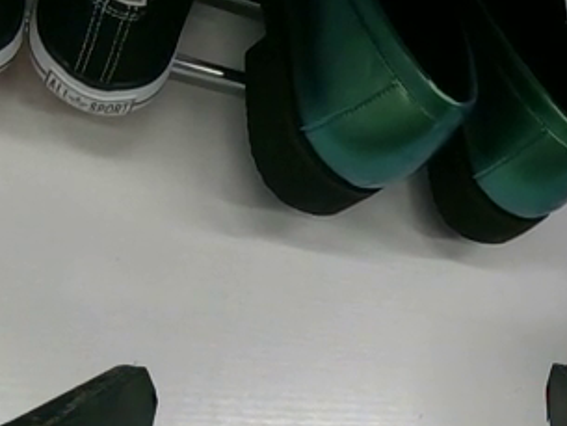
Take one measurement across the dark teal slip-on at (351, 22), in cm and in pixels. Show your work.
Actual size ≈ 10.2 cm
Edges: (267, 29), (459, 15)
Size in the image = sqrt((459 - 267)^2 + (29 - 15)^2) = 193 px
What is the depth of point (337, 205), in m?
0.376
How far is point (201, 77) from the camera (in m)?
0.404
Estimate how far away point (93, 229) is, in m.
0.366
